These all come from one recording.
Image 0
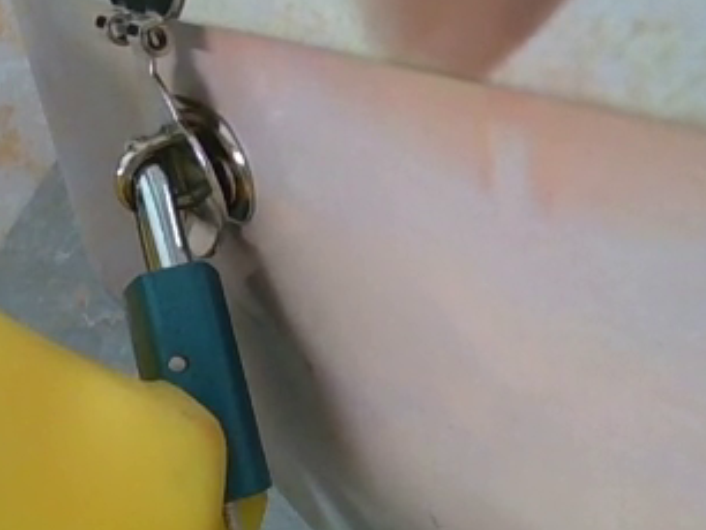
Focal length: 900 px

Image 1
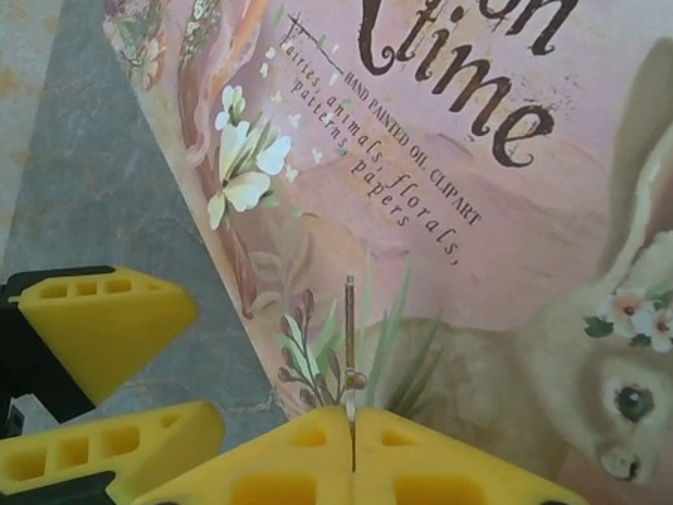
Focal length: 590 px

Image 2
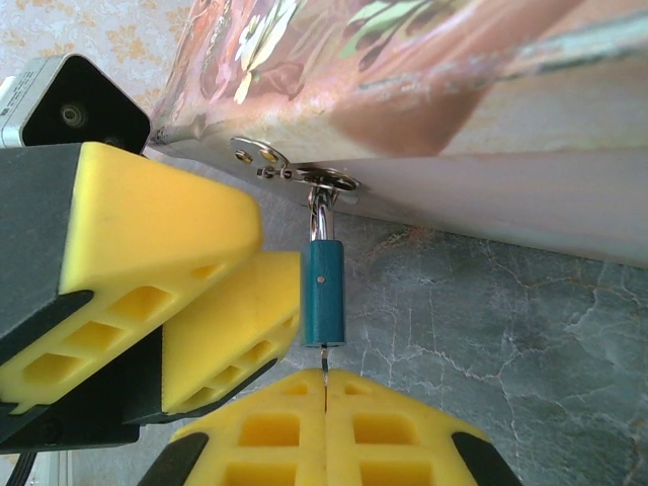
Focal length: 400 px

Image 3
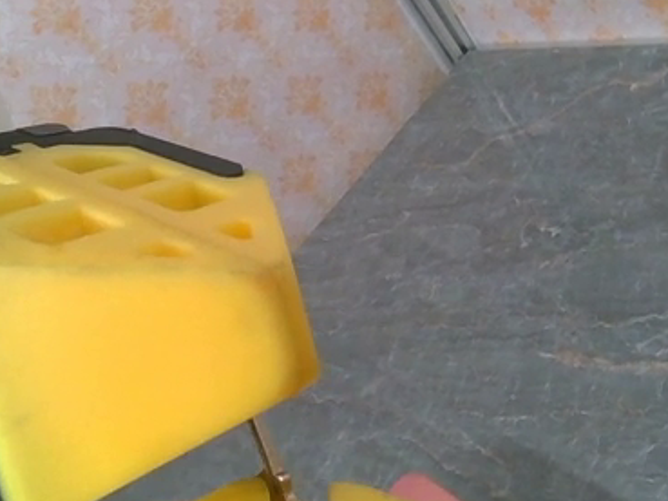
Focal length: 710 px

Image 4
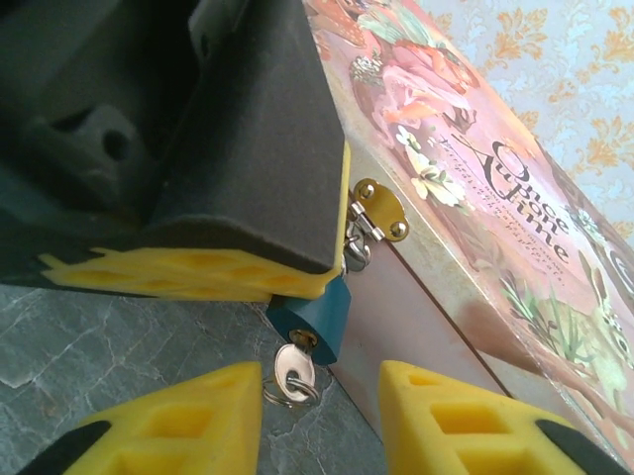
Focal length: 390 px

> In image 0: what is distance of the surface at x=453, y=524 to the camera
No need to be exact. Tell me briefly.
About 8cm from the camera.
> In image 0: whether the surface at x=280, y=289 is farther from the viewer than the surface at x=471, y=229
yes
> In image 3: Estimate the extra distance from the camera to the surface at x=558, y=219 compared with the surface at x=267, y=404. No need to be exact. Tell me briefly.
49cm behind.
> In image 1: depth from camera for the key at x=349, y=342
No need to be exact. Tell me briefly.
I'd estimate 11cm.
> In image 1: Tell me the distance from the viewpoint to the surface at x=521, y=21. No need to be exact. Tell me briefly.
The depth is 9cm.
